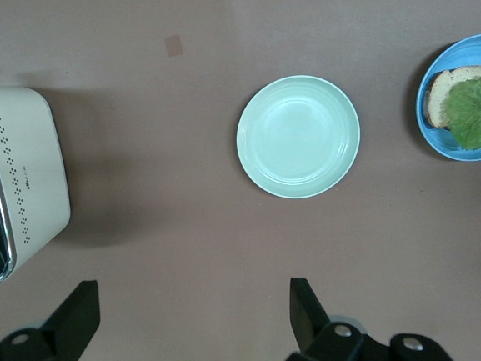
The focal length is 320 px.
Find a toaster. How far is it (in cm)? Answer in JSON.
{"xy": [6, 187], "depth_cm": 38.7}
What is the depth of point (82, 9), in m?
0.497
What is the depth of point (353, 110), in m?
0.511
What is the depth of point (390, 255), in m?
0.589
